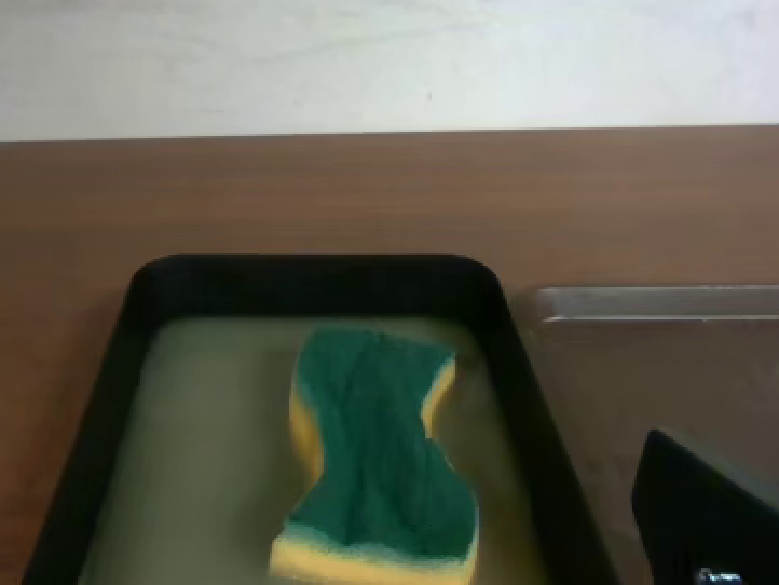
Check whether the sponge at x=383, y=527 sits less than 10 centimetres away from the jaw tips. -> No
